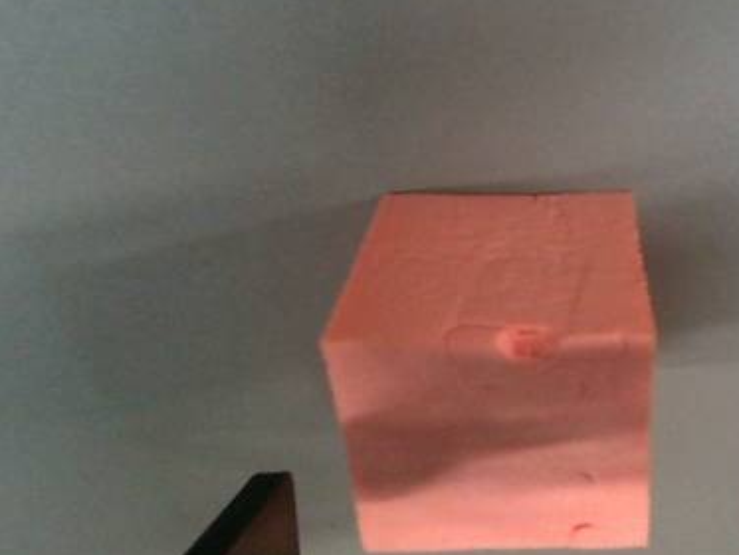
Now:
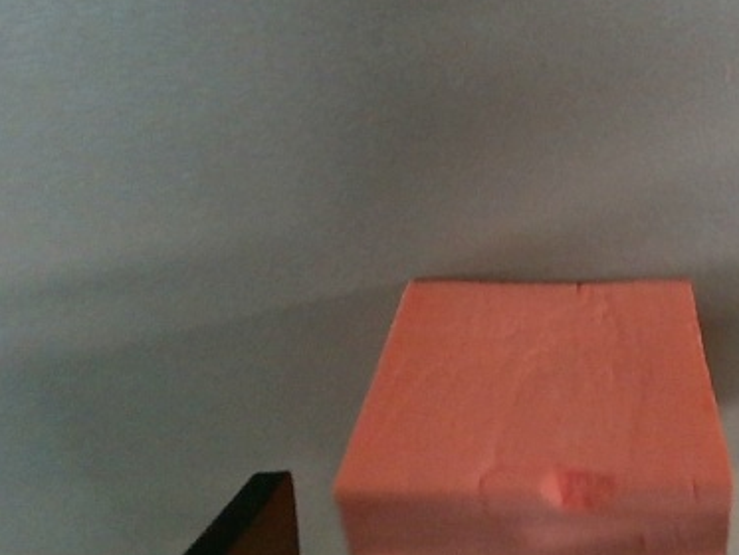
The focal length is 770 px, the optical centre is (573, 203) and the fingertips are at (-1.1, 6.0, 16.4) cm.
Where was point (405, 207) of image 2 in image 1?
[382, 131]
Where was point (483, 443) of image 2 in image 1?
[447, 310]
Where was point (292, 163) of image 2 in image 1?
[283, 94]
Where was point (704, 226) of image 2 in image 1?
[654, 154]
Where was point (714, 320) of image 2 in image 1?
[668, 244]
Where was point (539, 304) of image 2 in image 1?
[499, 210]
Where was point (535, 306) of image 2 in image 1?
[495, 211]
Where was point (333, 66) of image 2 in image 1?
[325, 17]
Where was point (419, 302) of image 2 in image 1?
[393, 209]
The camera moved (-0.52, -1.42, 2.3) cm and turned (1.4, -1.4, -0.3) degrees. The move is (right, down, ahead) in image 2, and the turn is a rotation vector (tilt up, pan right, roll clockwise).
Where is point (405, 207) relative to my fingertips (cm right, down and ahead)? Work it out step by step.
In image 1: (382, 131)
Lens distortion: small
With the camera's turn undone = (382, 131) rotated by (-1.4, 1.4, 0.3) degrees = (403, 149)
Shift in y = 149 - 207 = -58 px
Pixels from centre = 149 - 203 = -54 px
Depth = (focal length · move down - pixels from centre · move ahead) / shift = (770 · (-1.42) - (-54) · 2.3) / (-58) = (-1093.4 - (-124.2)) / (-58) = -969.2 / (-58) = 16.7 cm
Right of the camera = (x - centre x) · depth / focal length = (405 - 573) · 16.7 / 770 = -3.6 cm
Down from the camera = (y - centre y) · depth / focal length = (207 - 203) · 16.7 / 770 = 0.1 cm
From the fingertips = (right, down, depth) - fingertips = (-3.6, 0.1, 16.7) - (-1.1, 6.0, 16.4) = (-2.5, -5.9, 0.3) cm
If I closed now, would that point be between the fingertips? no
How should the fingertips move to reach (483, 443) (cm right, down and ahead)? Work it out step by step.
In image 1: (447, 310)
Lens distortion: small
With the camera's turn undone = (447, 310) rotated by (-1.4, 1.4, 0.3) degrees = (465, 328)
Shift in y = 328 - 443 = -115 px
Pixels from centre = 328 - 203 = 125 px
Depth = (focal length · move down - pixels from centre · move ahead) / shift = (770 · (-1.42) - 125 · 2.3) / (-115) = (-1093.4 - 287.5) / (-115) = -1380.9 / (-115) = 12.0 cm
Right of the camera = (x - centre x) · depth / focal length = (483 - 573) · 12.0 / 770 = -1.4 cm
Down from the camera = (y - centre y) · depth / focal length = (443 - 203) · 12.0 / 770 = 3.7 cm
From the fingertips = (right, down, depth) - fingertips = (-1.4, 3.7, 12.0) - (-1.1, 6.0, 16.4) = (-0.3, -2.3, -4.4) cm
If I closed now, would that point be between the fingertips? no
